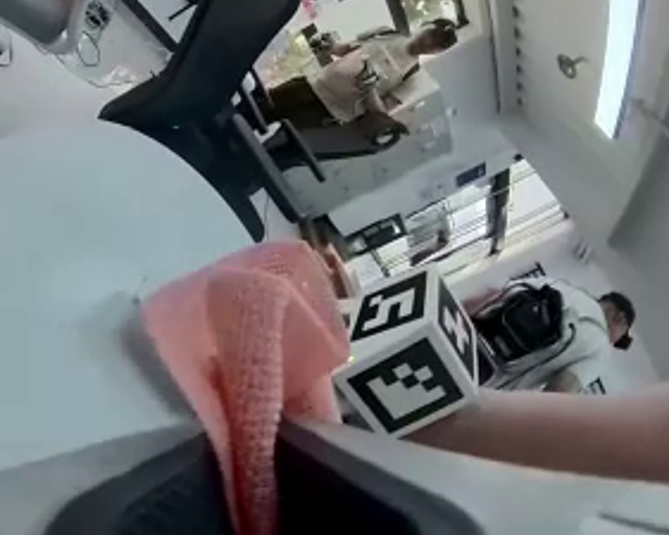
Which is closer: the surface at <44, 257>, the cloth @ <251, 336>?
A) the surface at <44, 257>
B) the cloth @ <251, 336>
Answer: B)
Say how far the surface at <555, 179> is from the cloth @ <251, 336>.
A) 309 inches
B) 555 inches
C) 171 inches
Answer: C)
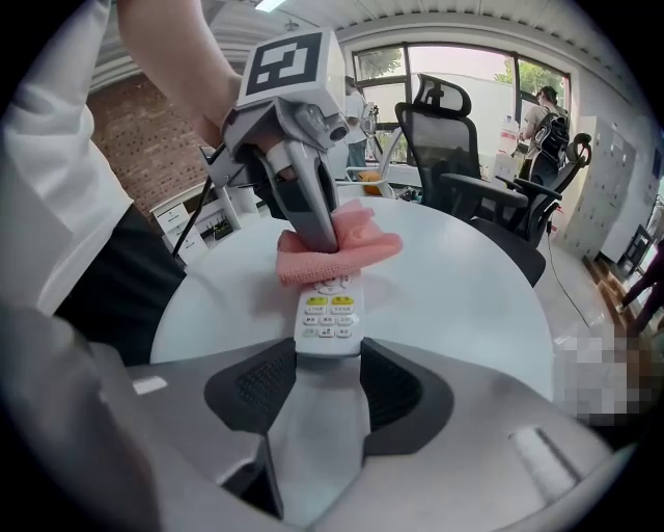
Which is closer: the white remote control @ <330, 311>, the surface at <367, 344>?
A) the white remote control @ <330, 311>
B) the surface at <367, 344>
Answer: B)
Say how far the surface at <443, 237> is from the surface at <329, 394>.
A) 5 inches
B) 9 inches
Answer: B)
